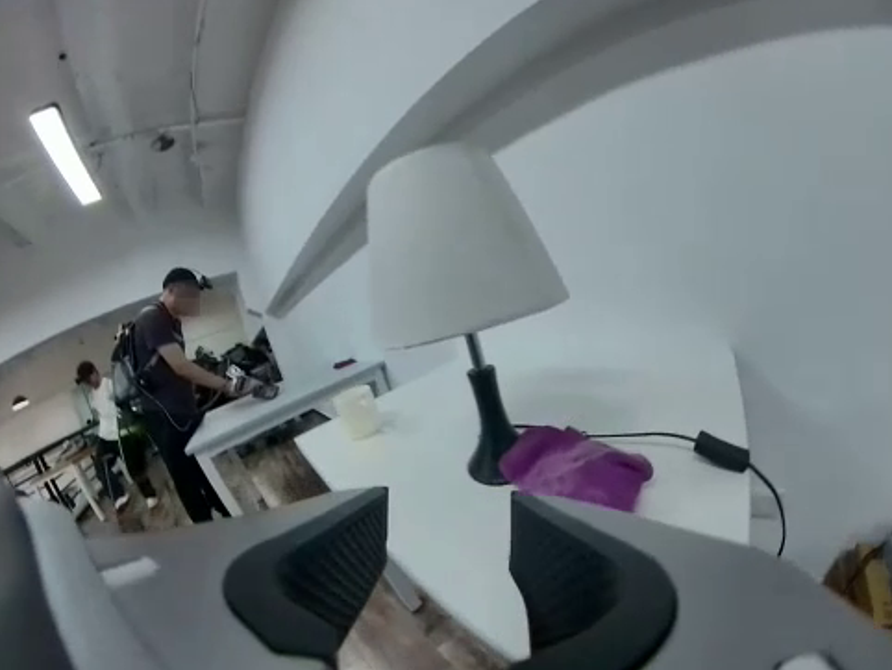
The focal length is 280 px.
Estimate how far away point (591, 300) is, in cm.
57.5
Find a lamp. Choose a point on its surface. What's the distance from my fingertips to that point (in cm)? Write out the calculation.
Where the fingertips would meet: at (431, 486), depth ~ 10.7 cm
Lamp: at (459, 248), depth ~ 21.4 cm
Forward = object depth - fingertip depth = 21.4 - 10.7 = 10.7 cm
Right of the fingertips ~ 1.6 cm
Down from the fingertips ~ -13.8 cm
Distance = sqrt(forward**2 + right**2 + down**2) = sqrt(10.7**2 + 1.6**2 + (-13.8)**2) = 17.5 cm
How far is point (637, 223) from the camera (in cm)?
44.9
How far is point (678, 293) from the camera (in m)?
0.440
